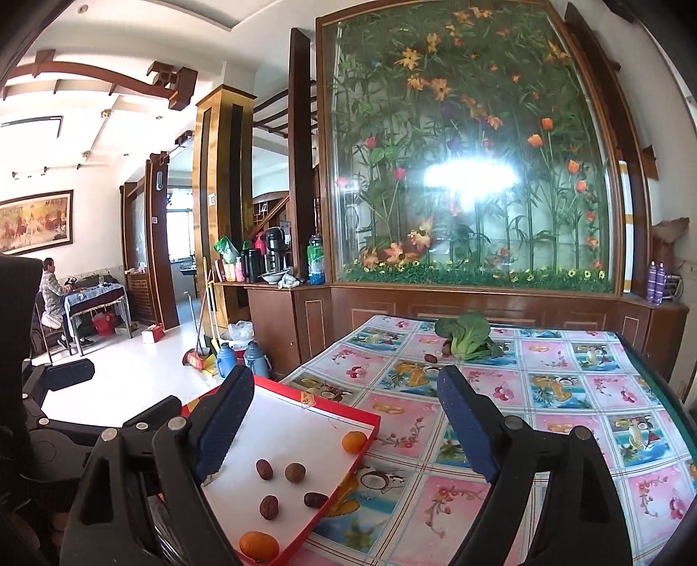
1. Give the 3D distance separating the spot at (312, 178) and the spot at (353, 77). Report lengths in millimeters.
788mm
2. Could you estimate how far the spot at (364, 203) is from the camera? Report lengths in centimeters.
152.9cm
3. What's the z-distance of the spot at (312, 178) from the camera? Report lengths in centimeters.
172.5cm
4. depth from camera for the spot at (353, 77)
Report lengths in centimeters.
134.2cm
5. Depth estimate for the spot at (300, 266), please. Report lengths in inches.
67.3in
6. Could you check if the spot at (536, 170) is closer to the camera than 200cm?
yes
